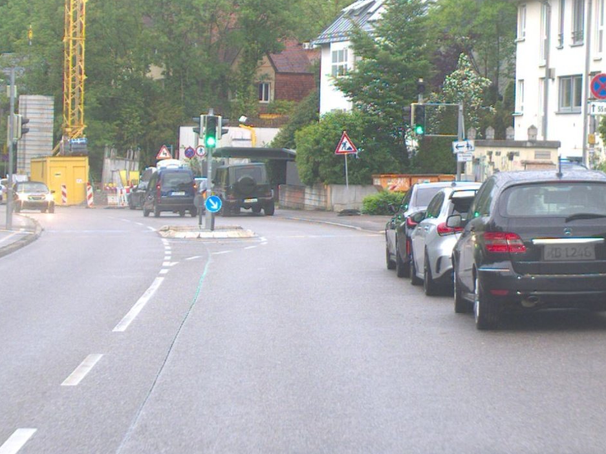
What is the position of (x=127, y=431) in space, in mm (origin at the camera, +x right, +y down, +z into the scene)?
(-1084, 1252, 13688)

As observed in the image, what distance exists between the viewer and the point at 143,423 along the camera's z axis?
1419cm

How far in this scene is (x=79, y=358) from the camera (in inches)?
758

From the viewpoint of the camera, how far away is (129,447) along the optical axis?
1284 centimetres

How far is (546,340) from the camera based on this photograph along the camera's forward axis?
20900 millimetres

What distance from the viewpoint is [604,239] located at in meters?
21.8

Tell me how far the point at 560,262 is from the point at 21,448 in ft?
31.9

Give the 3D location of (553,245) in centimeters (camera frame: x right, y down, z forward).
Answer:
(246, 18, 2179)

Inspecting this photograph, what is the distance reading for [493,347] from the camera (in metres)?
20.3

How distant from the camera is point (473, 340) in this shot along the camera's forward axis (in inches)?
824

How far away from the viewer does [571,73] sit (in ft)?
258

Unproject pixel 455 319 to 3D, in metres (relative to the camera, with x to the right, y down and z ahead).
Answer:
(1.68, 1.01, 24.49)

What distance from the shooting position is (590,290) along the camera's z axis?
71.5 feet
